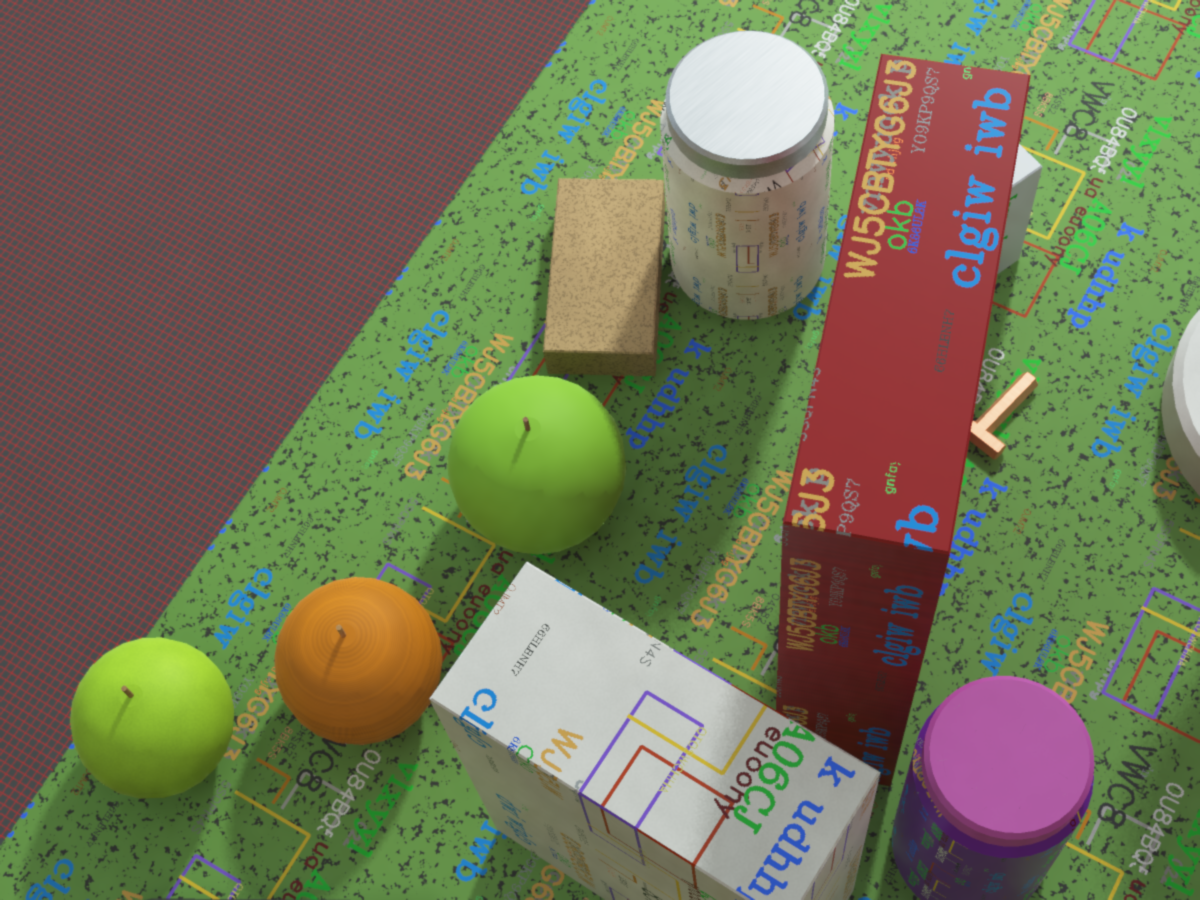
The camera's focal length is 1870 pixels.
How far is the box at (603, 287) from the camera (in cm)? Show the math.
True size ≈ 10.5 cm
Edge pixels: (598, 374), (610, 179)
Size in the image = √((610 - 598)² + (374 - 179)²) = 195 px
Distance = focal length · true size / size in the image = 1870 · 10.5 / 195 = 100.7 cm
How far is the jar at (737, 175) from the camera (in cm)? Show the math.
True size ≈ 7.6 cm
Edge pixels: (664, 175), (830, 175)
Size in the image = 830 - 664 = 166 px
Distance = focal length · true size / size in the image = 1870 · 7.6 / 166 = 85.6 cm
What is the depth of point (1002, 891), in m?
0.76
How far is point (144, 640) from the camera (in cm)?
84.3
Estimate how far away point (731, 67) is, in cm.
84.2
